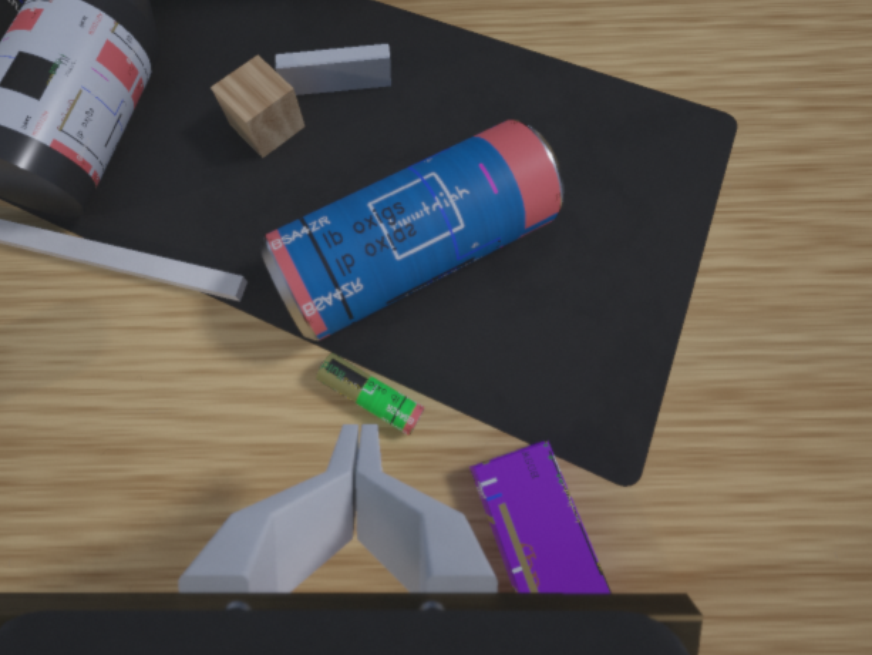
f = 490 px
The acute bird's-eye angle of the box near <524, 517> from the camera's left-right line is 70°.
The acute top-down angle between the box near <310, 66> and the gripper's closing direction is 5°.
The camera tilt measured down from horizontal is 75°.
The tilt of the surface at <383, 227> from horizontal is 10°.
